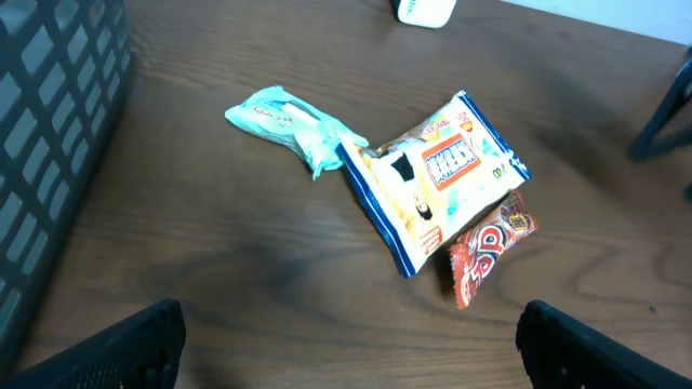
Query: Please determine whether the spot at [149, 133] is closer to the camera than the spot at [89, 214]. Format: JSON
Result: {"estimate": false}
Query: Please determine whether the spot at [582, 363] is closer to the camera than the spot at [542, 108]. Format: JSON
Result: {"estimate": true}
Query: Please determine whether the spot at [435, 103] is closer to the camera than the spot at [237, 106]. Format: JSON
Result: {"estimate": false}
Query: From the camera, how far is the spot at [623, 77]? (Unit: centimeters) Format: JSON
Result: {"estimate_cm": 66.9}
